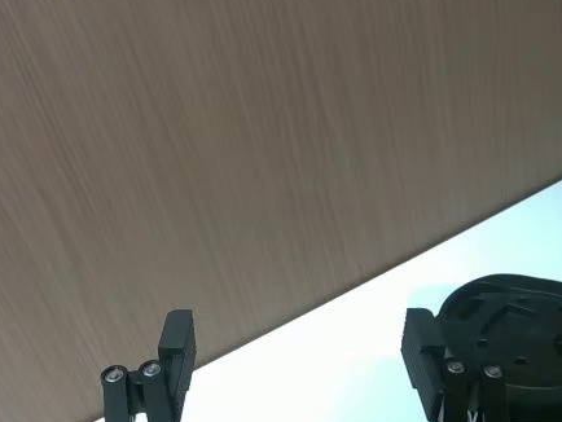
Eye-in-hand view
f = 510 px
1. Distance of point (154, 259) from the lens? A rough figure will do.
372 mm.
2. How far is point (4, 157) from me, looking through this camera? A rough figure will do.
313 mm.
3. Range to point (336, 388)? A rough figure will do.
351 mm.
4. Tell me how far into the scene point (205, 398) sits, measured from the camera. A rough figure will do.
378 mm.
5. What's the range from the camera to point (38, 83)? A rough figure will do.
309 mm.
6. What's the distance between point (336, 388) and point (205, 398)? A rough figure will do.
100 mm.
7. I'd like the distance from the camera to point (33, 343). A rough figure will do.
350 mm.
